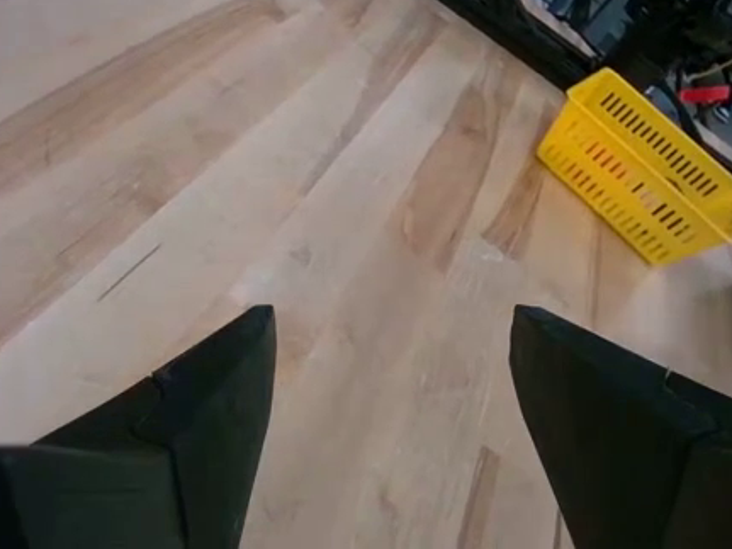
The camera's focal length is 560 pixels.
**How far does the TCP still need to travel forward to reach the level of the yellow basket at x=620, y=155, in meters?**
0.286

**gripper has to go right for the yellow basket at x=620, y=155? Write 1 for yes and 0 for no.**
1

